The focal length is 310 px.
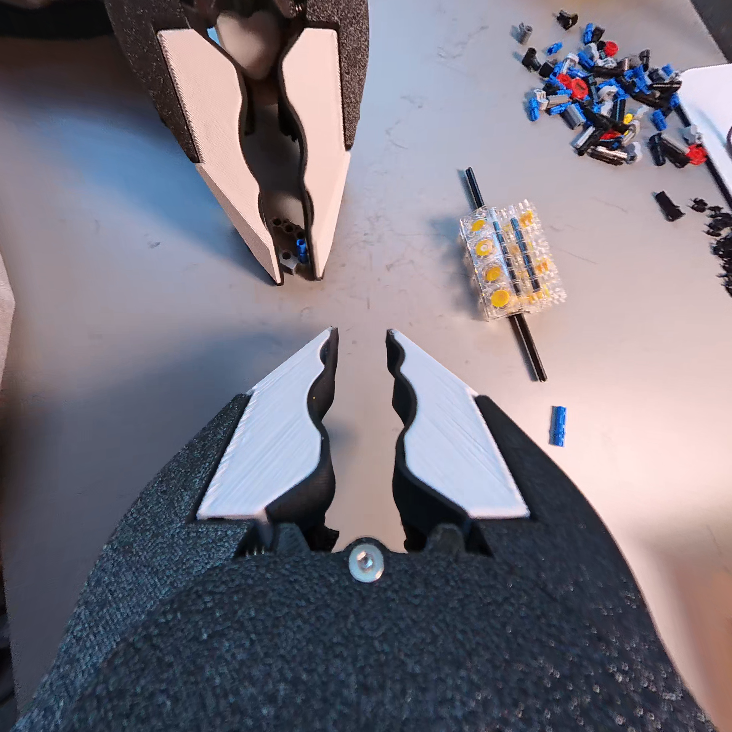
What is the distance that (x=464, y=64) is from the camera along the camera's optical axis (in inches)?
9.28

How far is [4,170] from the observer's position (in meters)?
0.18

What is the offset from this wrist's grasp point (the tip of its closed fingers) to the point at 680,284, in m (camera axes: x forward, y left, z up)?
(0.065, -0.223, 0.044)

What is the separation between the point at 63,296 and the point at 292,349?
126 mm

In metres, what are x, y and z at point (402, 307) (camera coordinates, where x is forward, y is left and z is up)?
(0.190, -0.023, 0.036)

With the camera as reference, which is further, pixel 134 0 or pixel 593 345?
pixel 593 345

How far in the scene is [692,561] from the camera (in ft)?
0.58

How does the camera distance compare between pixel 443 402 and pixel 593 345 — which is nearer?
pixel 443 402

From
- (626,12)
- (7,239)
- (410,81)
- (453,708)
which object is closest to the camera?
(453,708)

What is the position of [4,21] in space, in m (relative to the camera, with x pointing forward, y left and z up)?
(0.187, 0.221, 0.210)

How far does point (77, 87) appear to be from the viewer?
0.19 m

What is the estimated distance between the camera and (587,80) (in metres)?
0.24

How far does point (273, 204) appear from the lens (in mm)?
193

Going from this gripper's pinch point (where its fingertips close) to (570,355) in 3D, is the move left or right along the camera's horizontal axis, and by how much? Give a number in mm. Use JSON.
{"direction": "right", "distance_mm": 131}

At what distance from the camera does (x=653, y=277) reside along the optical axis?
21.6cm

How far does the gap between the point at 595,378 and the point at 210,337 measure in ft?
0.77

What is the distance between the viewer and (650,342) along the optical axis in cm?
20.5

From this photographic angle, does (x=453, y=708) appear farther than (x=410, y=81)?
No

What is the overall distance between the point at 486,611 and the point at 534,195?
0.26 meters

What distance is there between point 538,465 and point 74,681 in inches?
3.53

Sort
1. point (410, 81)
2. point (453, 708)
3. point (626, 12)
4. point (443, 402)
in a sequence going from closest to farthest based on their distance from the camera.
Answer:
point (453, 708) < point (443, 402) < point (410, 81) < point (626, 12)

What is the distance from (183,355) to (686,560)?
1.015ft

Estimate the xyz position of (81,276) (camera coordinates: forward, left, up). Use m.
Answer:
(0.170, 0.158, 0.049)

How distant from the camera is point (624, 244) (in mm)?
219

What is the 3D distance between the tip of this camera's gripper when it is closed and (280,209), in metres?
0.11

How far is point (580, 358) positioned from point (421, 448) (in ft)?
0.57

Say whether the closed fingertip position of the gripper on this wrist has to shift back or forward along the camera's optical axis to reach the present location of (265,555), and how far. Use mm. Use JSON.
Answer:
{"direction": "back", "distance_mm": 101}
